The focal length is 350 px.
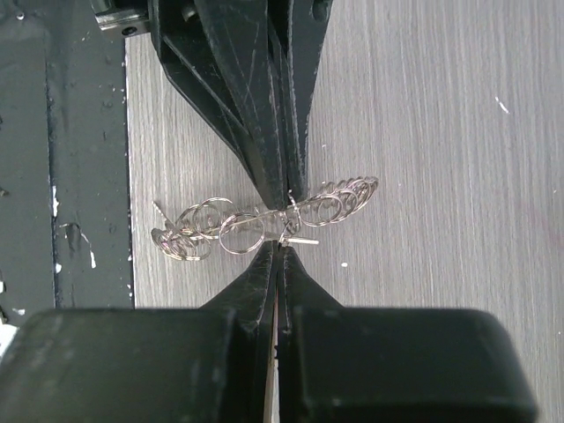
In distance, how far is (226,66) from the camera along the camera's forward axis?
0.330 feet

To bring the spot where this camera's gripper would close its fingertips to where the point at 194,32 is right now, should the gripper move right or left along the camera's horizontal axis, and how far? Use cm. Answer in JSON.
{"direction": "left", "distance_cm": 2.9}

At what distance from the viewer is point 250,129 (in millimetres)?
119

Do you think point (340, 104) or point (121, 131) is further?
point (340, 104)

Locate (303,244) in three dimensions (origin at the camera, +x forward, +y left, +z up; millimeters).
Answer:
(320, -19, -31)

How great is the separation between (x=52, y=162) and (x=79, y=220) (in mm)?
52

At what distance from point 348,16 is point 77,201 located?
0.298 m

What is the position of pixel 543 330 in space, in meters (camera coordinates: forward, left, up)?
(0.367, -0.280, -0.129)

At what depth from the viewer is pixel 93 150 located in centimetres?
28.8

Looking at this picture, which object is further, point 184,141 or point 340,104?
point 340,104

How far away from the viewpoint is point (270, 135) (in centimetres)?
12.2

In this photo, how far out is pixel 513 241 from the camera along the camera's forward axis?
36.2 cm

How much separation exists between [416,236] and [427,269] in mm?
35

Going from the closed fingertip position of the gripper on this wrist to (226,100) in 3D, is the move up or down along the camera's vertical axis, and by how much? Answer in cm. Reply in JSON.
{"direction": "up", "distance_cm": 6.0}

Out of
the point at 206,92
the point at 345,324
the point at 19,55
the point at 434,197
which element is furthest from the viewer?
the point at 434,197

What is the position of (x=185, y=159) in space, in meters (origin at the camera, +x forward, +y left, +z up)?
(0.301, 0.086, 0.045)

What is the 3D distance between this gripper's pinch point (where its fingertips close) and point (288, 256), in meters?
0.026

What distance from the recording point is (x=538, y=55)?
1.214 ft

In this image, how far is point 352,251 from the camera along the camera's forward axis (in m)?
0.329

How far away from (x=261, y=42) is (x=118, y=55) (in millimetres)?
249

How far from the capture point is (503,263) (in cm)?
35.9

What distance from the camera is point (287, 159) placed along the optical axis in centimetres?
13.4

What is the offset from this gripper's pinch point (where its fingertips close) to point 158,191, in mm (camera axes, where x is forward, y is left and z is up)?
(148, 105, 35)

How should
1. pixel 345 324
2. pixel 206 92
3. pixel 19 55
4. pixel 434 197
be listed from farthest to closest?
1. pixel 434 197
2. pixel 19 55
3. pixel 206 92
4. pixel 345 324

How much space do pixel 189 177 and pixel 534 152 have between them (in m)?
0.360

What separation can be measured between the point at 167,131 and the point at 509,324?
1.289ft

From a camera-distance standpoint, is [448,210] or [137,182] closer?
[137,182]
